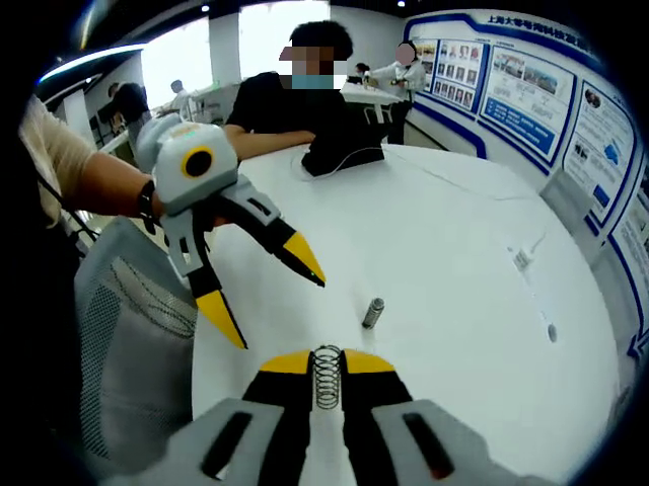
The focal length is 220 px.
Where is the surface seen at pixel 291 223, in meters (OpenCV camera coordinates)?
(-0.063, -0.047, 0.360)

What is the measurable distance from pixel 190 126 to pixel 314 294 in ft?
0.781

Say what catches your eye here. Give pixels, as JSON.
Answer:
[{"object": "grey mesh office chair", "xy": [133, 324]}]

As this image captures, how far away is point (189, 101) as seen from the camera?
7.487ft

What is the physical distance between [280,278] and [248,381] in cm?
14.4

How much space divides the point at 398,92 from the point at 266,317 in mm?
2397

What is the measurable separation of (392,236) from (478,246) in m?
0.184

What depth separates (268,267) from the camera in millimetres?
299

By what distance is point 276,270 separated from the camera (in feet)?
0.973

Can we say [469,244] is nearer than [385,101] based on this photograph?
Yes

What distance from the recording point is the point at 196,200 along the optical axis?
6.16 inches

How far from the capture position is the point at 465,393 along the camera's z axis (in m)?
0.180

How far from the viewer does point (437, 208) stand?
0.411 m

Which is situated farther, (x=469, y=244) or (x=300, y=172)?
(x=300, y=172)

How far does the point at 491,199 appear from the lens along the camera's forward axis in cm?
46.4

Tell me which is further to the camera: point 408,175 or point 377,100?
point 377,100

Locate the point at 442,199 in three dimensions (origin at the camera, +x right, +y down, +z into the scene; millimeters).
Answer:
(264, -117, 434)

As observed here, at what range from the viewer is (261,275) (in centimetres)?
28.9
